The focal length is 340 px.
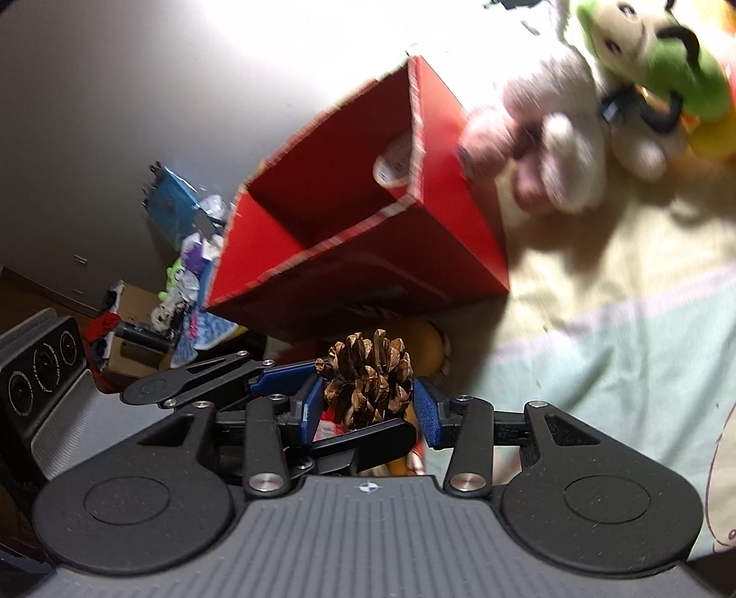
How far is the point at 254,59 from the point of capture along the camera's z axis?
575 millimetres

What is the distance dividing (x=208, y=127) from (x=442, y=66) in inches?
23.69

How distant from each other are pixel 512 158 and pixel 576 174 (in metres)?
0.072

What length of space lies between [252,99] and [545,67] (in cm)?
71.3

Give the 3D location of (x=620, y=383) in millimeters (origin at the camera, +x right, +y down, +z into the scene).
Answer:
(158, 55, 171)

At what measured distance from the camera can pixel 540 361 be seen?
21.7 cm

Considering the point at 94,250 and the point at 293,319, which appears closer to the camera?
the point at 293,319

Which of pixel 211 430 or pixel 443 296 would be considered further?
pixel 443 296

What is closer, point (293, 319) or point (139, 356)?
point (293, 319)

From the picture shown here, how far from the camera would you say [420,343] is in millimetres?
249

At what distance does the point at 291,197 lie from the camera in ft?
1.450

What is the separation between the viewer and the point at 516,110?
0.192m

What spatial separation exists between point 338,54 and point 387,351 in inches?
26.81

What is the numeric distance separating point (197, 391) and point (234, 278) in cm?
25.7

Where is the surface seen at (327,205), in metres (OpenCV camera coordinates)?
(-0.059, -0.123, 0.452)

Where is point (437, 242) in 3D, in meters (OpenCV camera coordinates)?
(0.040, -0.033, 0.202)

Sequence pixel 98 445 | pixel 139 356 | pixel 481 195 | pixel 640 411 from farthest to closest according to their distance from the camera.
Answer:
1. pixel 139 356
2. pixel 481 195
3. pixel 640 411
4. pixel 98 445

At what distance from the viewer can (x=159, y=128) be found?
710mm

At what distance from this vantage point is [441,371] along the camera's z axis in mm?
262

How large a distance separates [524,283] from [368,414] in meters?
0.177

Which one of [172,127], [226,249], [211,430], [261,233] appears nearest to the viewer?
[211,430]

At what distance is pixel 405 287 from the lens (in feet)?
0.849

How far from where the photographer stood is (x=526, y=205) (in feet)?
0.766
